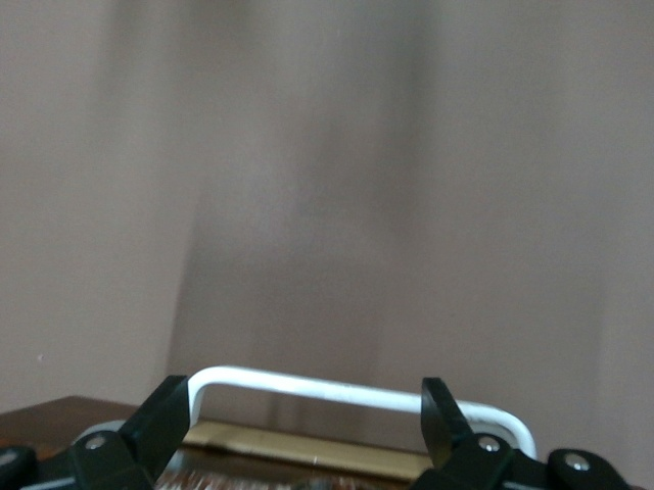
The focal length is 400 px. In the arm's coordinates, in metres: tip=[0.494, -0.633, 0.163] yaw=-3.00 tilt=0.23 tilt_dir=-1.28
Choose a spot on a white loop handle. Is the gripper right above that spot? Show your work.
White loop handle: pixel (337, 392)
Where the gripper would land: (326, 353)
Offset right in the picture ~ 0.012 m
Offset up in the picture ~ -0.015 m
Picture right, in the arm's axes = (cos(yaw), sin(yaw)) = (cos(-3.00), sin(-3.00)) = (-0.990, -0.141)
Picture up, in the arm's axes = (-sin(yaw), cos(yaw)) = (0.141, -0.990)
Move = offset right * picture right + offset up * picture up = 0.012 * (-0.990, -0.141) + (-0.015) * (0.141, -0.990) = (-0.014, 0.013) m
Target = tip + move = (0.494, -0.633) + (-0.014, 0.013) = (0.480, -0.620) m
Distance to move = sqrt((-0.014)**2 + 0.013**2) = 0.019 m
Lined up (within 0.02 m)? 0.019 < 0.02, so yes
